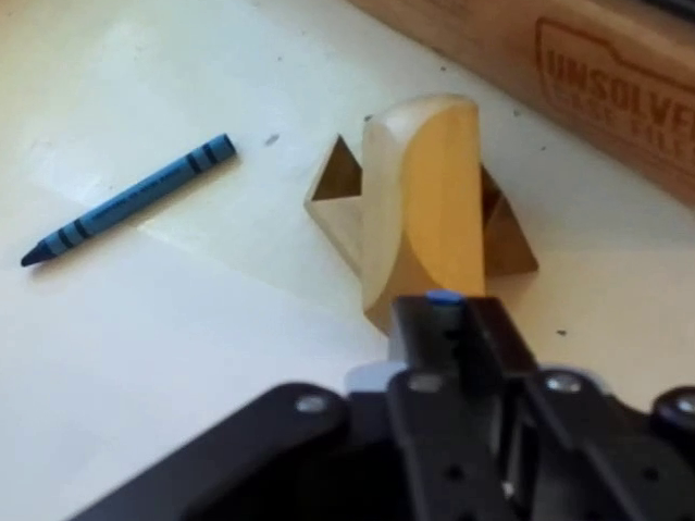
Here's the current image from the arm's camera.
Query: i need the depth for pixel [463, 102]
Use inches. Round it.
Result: 8 in.
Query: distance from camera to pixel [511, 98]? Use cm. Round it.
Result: 26 cm.
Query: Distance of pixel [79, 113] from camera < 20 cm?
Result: No.
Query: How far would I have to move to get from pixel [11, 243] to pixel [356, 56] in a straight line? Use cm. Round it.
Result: 14 cm.
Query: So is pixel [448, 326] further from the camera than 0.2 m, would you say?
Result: No.
